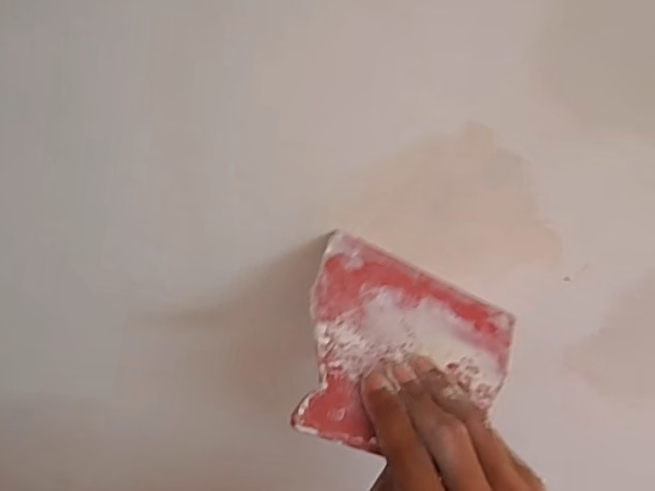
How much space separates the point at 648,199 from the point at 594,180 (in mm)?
30

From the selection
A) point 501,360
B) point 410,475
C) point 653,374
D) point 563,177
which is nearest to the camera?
point 410,475

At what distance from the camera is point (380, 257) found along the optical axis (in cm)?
31.7

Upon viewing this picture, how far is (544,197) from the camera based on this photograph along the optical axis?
0.29 meters

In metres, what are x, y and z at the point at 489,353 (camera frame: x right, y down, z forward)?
(0.092, 0.062, 0.327)

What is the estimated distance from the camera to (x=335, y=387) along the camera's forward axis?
282 mm

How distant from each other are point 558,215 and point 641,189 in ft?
0.13

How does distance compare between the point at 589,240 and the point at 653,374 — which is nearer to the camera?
the point at 589,240

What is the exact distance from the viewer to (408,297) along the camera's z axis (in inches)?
12.57

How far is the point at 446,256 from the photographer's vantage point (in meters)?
0.32

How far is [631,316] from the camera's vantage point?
34.2 centimetres

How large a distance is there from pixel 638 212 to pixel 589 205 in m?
0.03

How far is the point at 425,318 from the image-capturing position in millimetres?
320

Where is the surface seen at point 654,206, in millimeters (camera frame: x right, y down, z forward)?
(164, -19, 287)

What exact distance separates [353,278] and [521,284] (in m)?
0.10

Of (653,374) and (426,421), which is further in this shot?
(653,374)

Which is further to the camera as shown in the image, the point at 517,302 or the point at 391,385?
the point at 517,302

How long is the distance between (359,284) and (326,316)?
27 mm

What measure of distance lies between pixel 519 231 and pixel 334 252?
0.325 feet

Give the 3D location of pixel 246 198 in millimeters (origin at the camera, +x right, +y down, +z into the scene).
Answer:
(-72, -42, 516)

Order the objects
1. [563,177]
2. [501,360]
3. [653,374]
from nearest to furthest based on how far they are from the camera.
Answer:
1. [563,177]
2. [501,360]
3. [653,374]

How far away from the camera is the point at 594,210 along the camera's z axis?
291 mm

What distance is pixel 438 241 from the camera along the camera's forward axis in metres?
0.32
